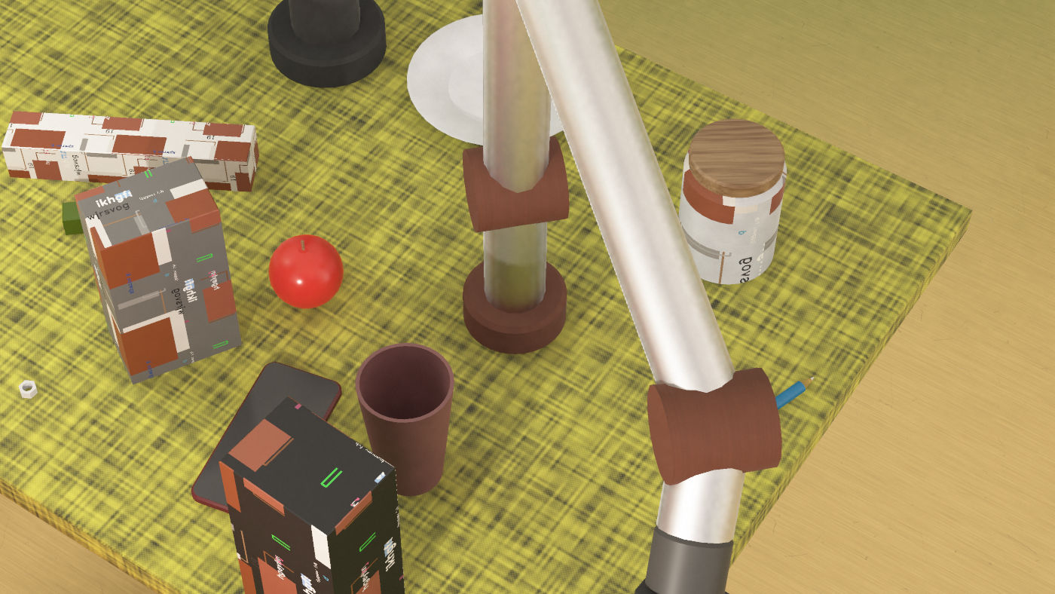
1. Tell me how far it is between the nut at (x=25, y=386) and pixel (x=322, y=269). A rough figure will do. Say it as you would aloud.
twenty-six centimetres
2. Camera-wise, pixel (x=857, y=430) or the nut at (x=25, y=386), which is closer?
the nut at (x=25, y=386)
3. So how far away from us is the jar at (x=732, y=199) in this picture? A rough figure will do. Say it as you would aloud.
one hundred sixty-one centimetres
4. Estimate how far from the lens the box at (x=160, y=268) is. A rough figure will do. Say it as you would aloud.
one hundred fifty-four centimetres
5. I'm checking: pixel (x=322, y=269) further than 110 centimetres from the camera? Write 1 for yes and 0 for no.
1
6. If you measured straight from the jar at (x=732, y=199) to the box at (x=160, y=268) with a ruler, what would you get? A rough figure will do. Say it as you would aloud.
forty-six centimetres
7. How much is the distance from pixel (x=448, y=122) to pixel (x=565, y=156)? A rough figure will do. Say it as you would aloud.
eleven centimetres
